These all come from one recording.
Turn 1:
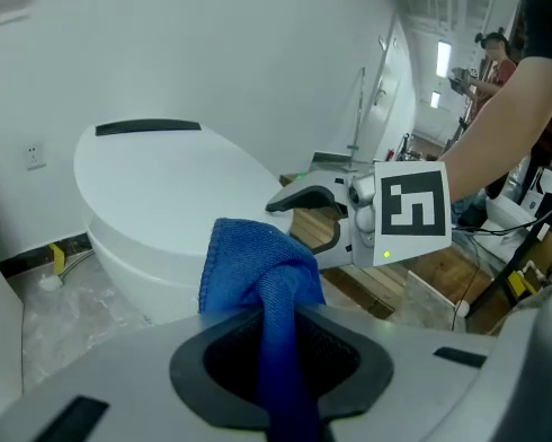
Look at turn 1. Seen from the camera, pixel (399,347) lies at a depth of 4.6cm.
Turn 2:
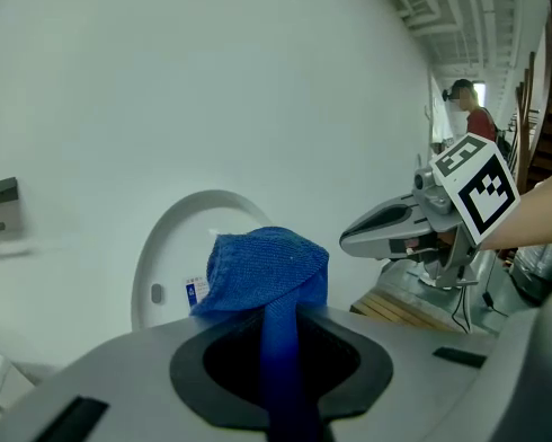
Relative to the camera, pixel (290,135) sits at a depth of 47.4cm.
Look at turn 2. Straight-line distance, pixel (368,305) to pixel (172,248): 127.2cm.
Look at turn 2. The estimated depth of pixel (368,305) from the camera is 106.0cm.
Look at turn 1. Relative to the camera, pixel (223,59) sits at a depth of 54.1cm.
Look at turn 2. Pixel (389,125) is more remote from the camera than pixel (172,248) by 47.7cm.
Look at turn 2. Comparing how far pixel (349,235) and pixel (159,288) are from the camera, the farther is pixel (159,288).
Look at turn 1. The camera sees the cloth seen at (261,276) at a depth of 10.3cm.
